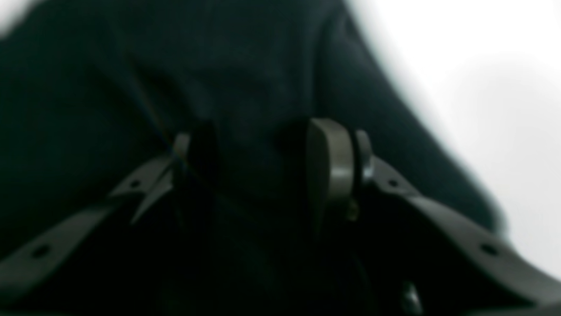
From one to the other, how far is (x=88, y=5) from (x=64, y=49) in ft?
0.08

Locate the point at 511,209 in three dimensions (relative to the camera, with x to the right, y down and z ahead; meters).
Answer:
(0.101, 0.023, 0.129)

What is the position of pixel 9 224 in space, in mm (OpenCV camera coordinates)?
(-110, 27, 110)

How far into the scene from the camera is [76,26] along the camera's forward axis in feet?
0.42

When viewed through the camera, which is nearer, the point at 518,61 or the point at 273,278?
the point at 273,278

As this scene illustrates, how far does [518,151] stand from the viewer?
0.442ft

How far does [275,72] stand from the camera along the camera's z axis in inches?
5.05

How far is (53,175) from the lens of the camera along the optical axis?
4.57 inches

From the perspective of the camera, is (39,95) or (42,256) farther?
(39,95)

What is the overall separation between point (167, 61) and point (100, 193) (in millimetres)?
64

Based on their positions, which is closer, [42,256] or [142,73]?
[42,256]

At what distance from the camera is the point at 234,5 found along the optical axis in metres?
0.14

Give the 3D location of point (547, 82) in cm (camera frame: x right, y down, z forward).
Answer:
(12.9, -3.7, 14.1)

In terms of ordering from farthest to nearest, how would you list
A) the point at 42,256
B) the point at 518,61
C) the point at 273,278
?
1. the point at 518,61
2. the point at 273,278
3. the point at 42,256

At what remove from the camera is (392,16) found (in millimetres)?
152

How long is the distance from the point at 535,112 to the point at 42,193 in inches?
8.80

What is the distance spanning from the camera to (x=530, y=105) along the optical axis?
0.14m

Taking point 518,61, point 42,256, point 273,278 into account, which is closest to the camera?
point 42,256

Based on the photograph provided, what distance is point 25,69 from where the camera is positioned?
12.5 centimetres

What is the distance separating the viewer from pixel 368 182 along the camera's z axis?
0.09m

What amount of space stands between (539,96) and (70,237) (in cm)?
19.3

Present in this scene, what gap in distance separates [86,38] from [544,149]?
0.713ft

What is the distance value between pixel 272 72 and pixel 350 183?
6.7 cm
